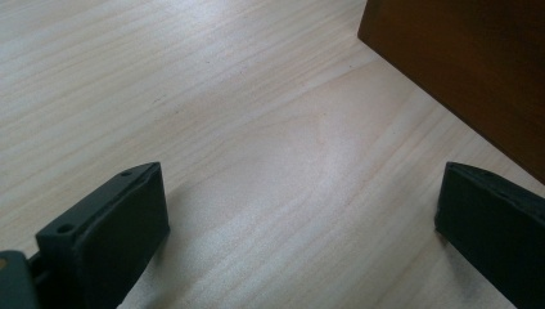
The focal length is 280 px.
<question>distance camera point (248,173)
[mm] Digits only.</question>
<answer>115</answer>
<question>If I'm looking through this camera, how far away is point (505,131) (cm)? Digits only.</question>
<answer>11.7</answer>
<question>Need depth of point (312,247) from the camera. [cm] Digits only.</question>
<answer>10.3</answer>
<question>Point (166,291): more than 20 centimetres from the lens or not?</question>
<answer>No</answer>
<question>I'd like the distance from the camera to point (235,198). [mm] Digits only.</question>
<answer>110</answer>
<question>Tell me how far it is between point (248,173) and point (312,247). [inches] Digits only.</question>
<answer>1.5</answer>
